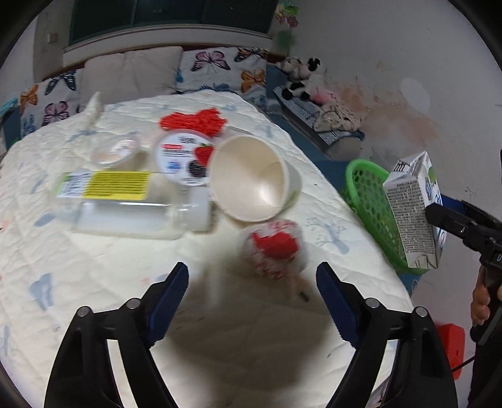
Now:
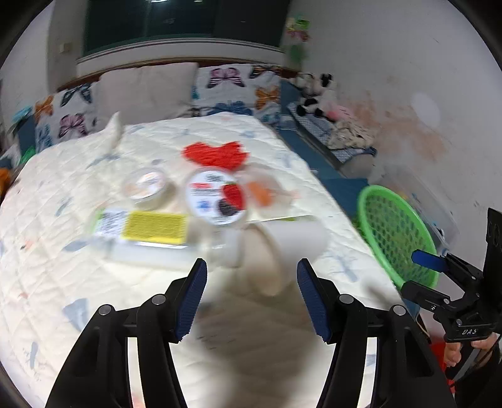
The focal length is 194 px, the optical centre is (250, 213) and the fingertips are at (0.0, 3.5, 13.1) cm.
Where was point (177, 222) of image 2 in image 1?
[140, 178]
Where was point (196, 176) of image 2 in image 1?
[168, 138]
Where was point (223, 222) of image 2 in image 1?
[193, 184]
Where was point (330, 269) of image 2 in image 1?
[317, 238]
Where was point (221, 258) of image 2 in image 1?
[189, 221]
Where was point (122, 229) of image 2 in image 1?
[84, 189]
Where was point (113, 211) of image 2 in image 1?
[79, 174]
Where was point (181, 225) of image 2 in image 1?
[144, 181]
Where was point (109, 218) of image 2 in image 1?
[73, 180]
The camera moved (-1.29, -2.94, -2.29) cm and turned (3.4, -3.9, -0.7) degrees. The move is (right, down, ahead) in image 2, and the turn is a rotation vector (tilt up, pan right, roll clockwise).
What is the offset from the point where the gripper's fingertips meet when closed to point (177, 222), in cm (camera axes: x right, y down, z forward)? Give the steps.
Same point in image 1: (140, 178)
Lens distortion: too large to triangulate
Depth by eye ≈ 17.0 cm
Right of the camera ≈ -6.8 cm
Down from the camera ≈ 0.8 cm
From the fingertips = (right, down, depth) − fingertips = (-6.8, 0.8, 17.0) − (0.0, 3.5, 13.1) = (-6.8, -2.7, 3.9) cm
Between the fingers? no
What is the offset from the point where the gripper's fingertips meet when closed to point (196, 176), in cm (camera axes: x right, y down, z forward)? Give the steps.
Same point in image 1: (168, 138)
Lens distortion: too large to triangulate
Depth by eye ≈ 22.7 cm
Right of the camera ≈ -6.6 cm
Down from the camera ≈ -4.6 cm
From the fingertips = (right, down, depth) − fingertips = (-6.6, -4.6, 22.7) − (0.0, 3.5, 13.1) = (-6.6, -8.1, 9.6) cm
Between the fingers? no
